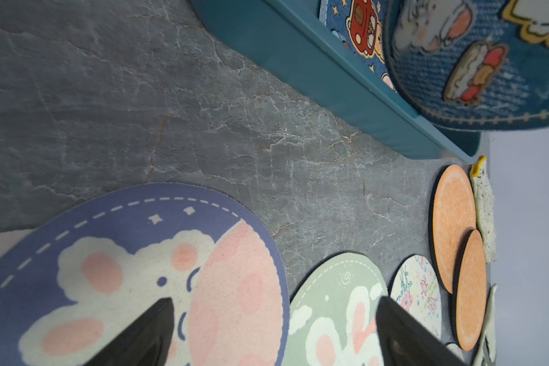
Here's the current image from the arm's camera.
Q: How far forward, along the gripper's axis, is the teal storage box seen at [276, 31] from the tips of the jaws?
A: 83 mm
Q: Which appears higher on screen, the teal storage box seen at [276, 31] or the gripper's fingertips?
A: the teal storage box seen at [276, 31]
